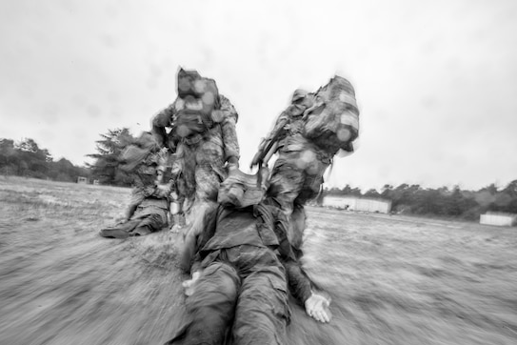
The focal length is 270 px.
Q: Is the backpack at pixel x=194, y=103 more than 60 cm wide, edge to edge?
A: No
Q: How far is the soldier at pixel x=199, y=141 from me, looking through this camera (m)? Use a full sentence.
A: The distance from the camera to the soldier at pixel x=199, y=141 is 2.444 m.
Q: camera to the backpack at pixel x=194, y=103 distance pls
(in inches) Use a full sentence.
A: The camera sees the backpack at pixel x=194, y=103 at a depth of 89.8 in.
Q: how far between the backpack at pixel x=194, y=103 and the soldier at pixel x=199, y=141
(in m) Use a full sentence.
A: The actual distance between the backpack at pixel x=194, y=103 and the soldier at pixel x=199, y=141 is close to 0.337 m.
